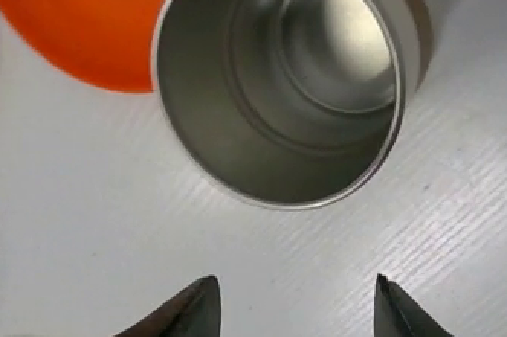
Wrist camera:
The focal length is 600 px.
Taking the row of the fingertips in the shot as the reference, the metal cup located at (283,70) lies above it.
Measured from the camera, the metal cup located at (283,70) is 25.0 centimeters away.
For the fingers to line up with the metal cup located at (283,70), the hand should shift 0.9 centimeters left.
